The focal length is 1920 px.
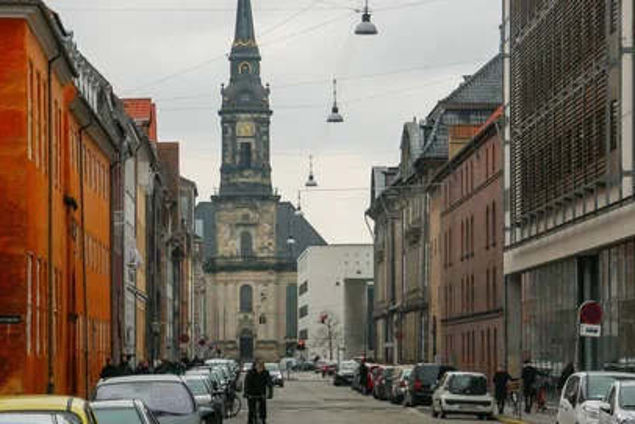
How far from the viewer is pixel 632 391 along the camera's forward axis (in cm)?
2995

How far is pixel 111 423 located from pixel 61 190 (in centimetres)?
3542

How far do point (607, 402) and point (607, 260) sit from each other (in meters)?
22.6

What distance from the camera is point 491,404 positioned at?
56751 millimetres

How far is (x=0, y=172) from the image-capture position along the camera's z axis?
1679 inches

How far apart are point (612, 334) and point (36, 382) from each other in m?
16.8

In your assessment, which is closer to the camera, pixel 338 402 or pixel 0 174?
pixel 0 174

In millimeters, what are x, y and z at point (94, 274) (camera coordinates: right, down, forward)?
(-7410, 2080, 63879)

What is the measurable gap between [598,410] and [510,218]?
36818 mm

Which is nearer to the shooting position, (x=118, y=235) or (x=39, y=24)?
(x=39, y=24)

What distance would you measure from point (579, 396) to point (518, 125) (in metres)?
32.9

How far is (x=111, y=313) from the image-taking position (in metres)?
71.9

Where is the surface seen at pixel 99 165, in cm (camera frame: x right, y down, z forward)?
(-755, -162, 6653)

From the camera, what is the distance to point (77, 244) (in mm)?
57325

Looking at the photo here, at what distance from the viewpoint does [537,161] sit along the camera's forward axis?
60745 mm

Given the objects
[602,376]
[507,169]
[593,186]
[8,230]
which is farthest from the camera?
[507,169]

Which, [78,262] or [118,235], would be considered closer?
[78,262]

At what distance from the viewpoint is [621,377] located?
106ft

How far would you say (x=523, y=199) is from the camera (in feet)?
210

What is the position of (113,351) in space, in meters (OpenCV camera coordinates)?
(-7.60, 5.18, 71.55)

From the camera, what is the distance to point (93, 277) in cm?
6319

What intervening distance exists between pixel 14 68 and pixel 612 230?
1640cm

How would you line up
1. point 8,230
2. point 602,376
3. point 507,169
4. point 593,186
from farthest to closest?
point 507,169
point 593,186
point 8,230
point 602,376
